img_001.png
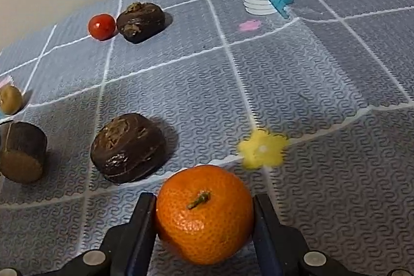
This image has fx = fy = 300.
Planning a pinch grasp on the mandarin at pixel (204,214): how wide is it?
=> About 3.5 cm, judging by the image.
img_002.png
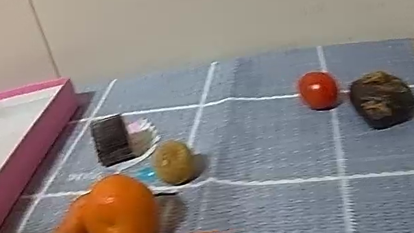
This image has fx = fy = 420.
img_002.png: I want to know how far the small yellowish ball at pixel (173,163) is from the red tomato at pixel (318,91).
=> approx 11.7 cm
